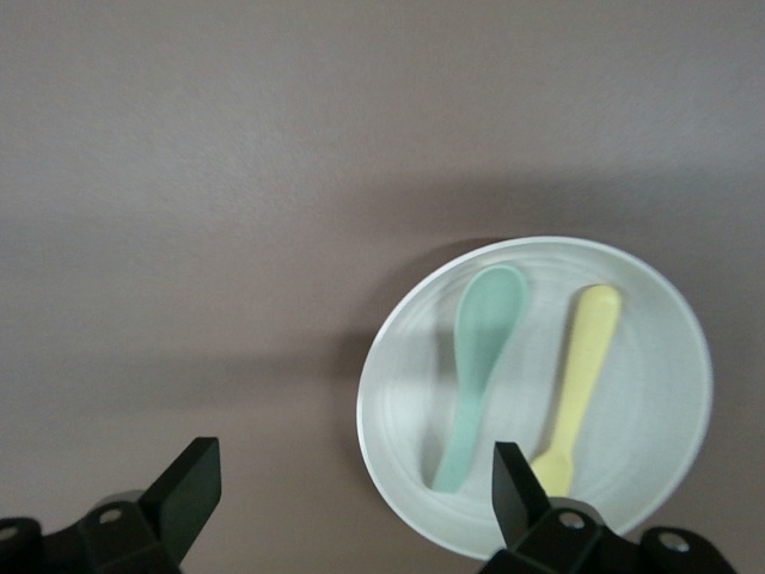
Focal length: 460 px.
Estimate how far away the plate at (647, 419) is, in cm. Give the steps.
True span ≈ 20.0 cm
Edges: (357, 425), (709, 360)
Span in the image = √((709 − 357)² + (425 − 360)²) = 358 px
Depth = focal length × true span / span in the image = 460 × 20.0 / 358 = 25.7 cm
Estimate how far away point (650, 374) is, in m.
0.278
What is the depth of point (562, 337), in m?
0.275
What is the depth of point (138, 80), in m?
0.239
